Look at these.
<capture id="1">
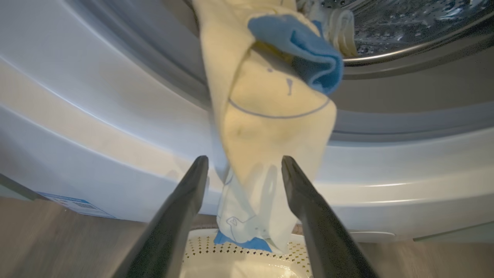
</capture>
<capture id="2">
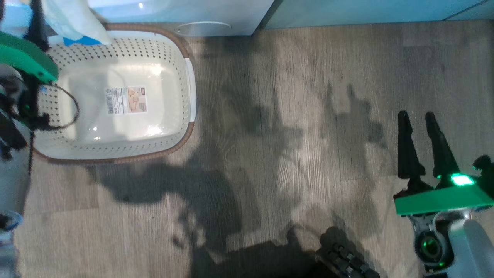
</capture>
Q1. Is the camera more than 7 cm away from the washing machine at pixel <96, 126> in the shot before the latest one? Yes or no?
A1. yes

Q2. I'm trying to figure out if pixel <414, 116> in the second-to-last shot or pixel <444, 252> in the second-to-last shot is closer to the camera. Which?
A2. pixel <414, 116> in the second-to-last shot

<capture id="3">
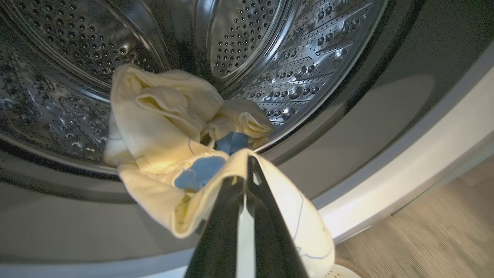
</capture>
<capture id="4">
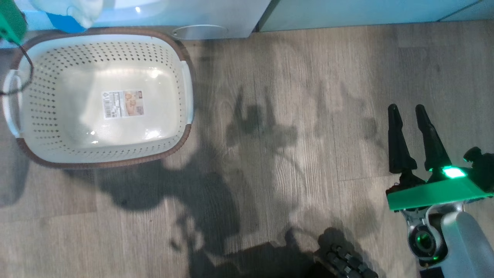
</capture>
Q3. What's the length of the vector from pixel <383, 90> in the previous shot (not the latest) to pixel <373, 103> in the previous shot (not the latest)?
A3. 1.2 cm

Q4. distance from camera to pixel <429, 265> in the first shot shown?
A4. 40.9 cm

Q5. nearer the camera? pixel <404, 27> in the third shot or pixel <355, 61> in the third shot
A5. pixel <404, 27> in the third shot

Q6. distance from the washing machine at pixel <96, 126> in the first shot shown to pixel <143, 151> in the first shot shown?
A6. 3.6 cm

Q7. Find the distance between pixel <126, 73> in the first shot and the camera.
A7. 10.1 cm

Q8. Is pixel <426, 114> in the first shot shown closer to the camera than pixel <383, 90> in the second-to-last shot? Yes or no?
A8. yes

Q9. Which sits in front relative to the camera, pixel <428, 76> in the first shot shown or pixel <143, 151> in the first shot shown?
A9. pixel <428, 76> in the first shot shown

